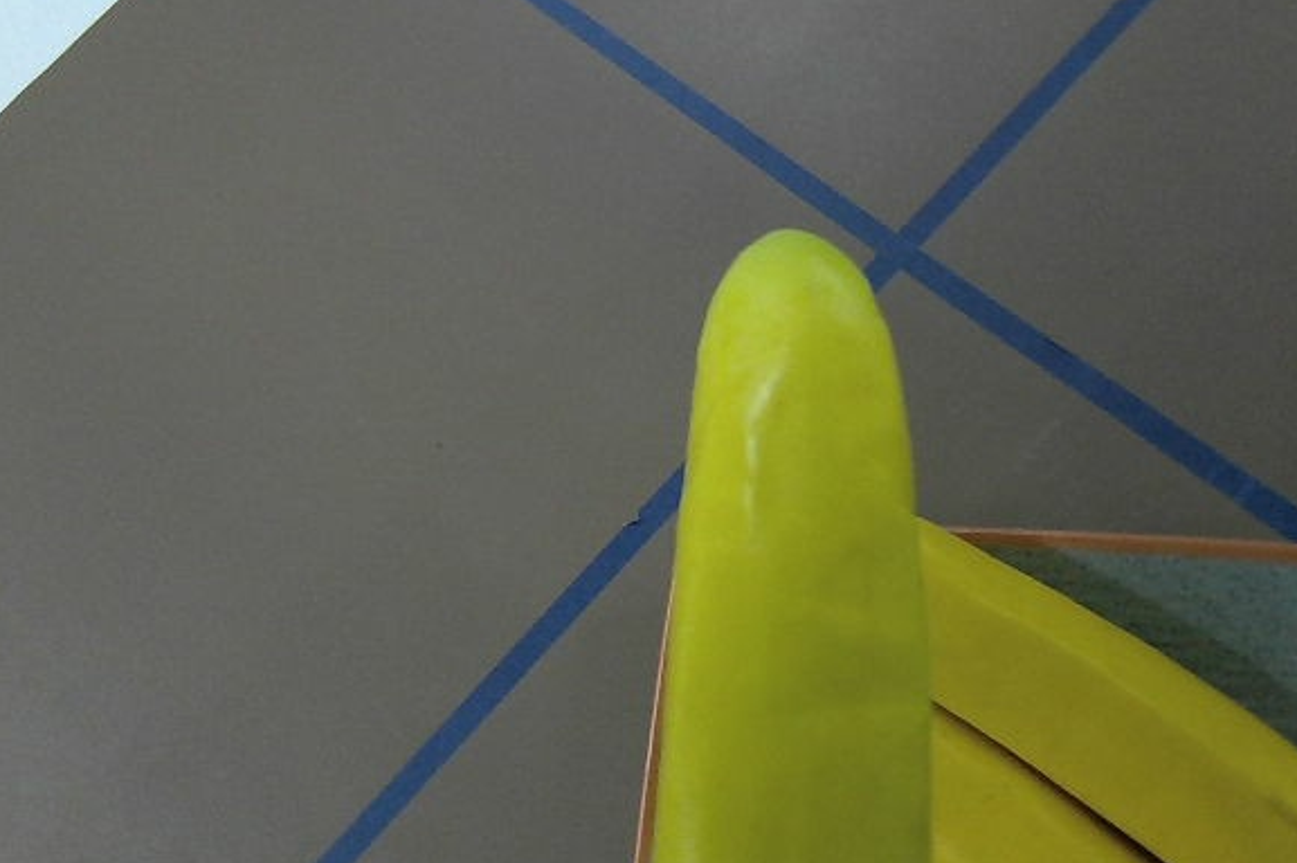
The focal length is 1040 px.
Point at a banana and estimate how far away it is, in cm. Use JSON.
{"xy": [792, 796], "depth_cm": 11.9}
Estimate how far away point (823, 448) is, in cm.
13.8
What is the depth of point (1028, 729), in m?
0.23
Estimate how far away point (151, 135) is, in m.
0.45
